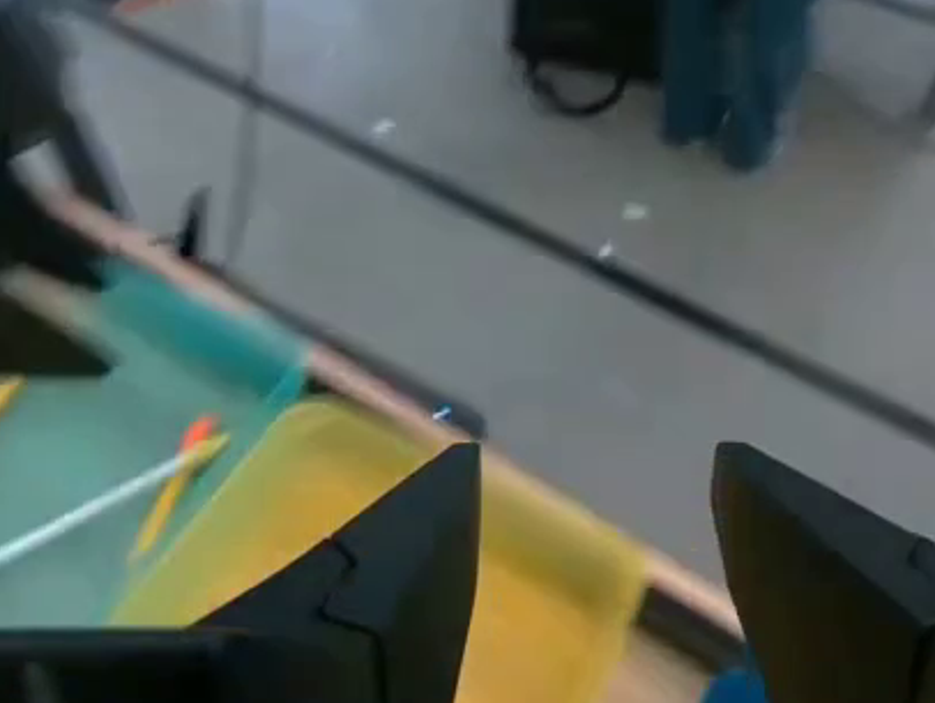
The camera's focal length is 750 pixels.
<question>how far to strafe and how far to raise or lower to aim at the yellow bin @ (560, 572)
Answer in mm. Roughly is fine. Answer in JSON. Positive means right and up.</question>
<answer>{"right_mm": -1, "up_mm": -190}</answer>
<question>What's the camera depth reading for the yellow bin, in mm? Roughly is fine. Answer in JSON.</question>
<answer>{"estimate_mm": 383}</answer>
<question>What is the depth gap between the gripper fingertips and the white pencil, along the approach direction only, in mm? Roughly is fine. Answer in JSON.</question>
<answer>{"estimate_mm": 271}</answer>
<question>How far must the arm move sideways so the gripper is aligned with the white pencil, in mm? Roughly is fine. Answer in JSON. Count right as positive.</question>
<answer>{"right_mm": -202}</answer>
